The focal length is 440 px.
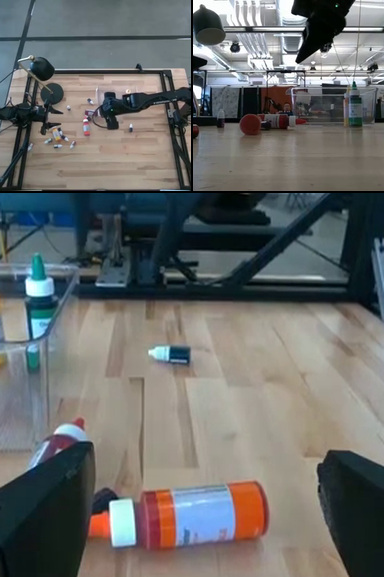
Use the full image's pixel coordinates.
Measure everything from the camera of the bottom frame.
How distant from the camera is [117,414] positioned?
0.421 metres

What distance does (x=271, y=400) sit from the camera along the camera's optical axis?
1.507ft

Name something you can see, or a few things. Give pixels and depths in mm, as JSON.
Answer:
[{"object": "orange bottle", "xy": [188, 515], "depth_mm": 275}, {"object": "green-capped bottle", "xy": [38, 310], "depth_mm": 431}]

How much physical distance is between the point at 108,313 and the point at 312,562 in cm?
49.6

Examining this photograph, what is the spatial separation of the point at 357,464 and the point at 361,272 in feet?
2.465

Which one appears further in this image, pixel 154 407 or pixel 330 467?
pixel 154 407

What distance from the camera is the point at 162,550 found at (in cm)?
28.8

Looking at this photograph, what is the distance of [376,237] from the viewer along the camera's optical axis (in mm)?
752

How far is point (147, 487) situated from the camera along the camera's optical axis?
331 mm

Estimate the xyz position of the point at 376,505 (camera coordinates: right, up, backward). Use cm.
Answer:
(3.4, -2.2, -8.3)

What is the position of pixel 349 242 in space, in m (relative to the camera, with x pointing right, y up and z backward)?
(0.277, 0.251, -0.790)

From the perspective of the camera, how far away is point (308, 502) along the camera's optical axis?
1.096ft

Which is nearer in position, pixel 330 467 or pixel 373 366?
pixel 330 467

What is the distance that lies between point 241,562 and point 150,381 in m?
0.245

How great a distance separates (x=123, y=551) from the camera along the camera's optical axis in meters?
0.284

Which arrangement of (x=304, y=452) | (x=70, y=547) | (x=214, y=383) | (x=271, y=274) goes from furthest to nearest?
(x=271, y=274), (x=214, y=383), (x=304, y=452), (x=70, y=547)

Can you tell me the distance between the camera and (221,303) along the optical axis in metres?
0.737

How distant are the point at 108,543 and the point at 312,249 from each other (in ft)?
2.457
